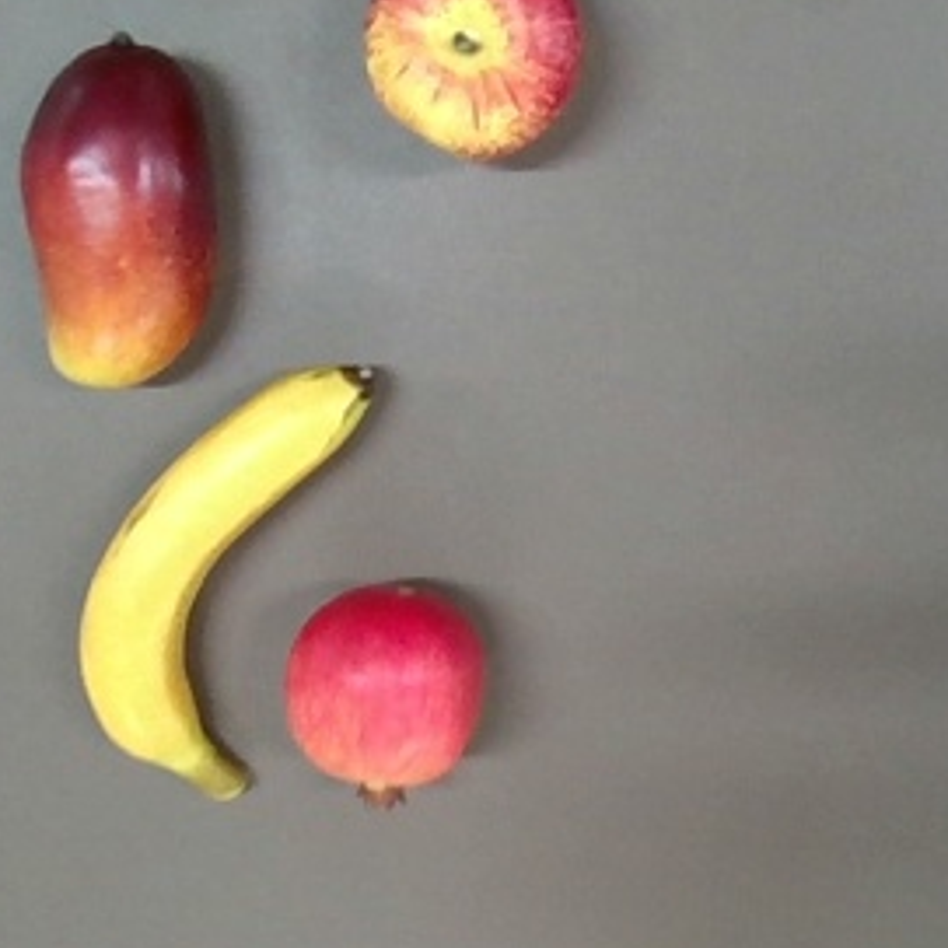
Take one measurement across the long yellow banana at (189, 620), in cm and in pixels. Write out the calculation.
Physical size ≈ 16.0 cm
Endpoints: (144, 760), (263, 391)
Apparent size = √((263 − 144)² + (760 − 391)²) = 388 px
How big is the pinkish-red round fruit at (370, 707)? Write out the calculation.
Physical size ≈ 7.8 cm
Endpoints: (328, 770), (445, 600)
Apparent size = √((445 − 328)² + (770 − 600)²) = 206 px
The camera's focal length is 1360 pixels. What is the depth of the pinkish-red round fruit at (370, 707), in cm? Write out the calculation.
Distance from the camera = focal length × physical size ÷ apparent size = 1360 × 7.8 ÷ 206 = 51.5 cm
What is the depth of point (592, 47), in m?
0.50
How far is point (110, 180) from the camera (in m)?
0.47
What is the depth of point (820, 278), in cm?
52.0
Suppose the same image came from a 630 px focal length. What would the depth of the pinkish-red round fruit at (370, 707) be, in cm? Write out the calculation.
Distance from the camera = focal length × physical size ÷ apparent size = 630 × 7.8 ÷ 206 = 23.9 cm
